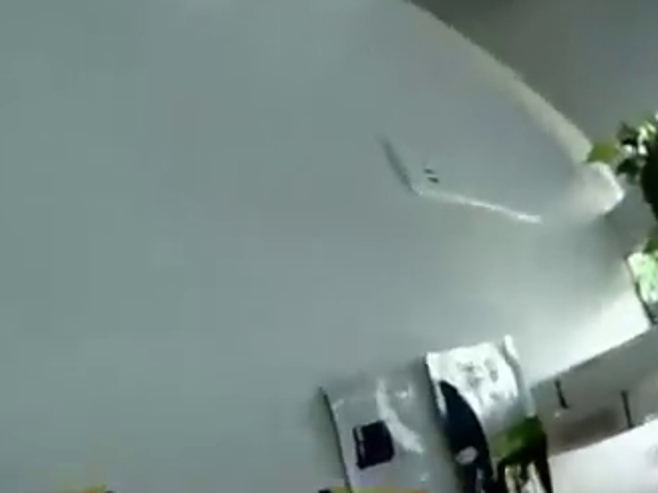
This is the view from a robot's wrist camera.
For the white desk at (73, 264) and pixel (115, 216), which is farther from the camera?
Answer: pixel (115, 216)
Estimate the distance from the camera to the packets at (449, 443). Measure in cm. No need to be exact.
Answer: about 20 cm
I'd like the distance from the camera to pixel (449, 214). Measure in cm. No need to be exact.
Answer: about 33 cm
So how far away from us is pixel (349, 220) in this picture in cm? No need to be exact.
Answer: about 25 cm
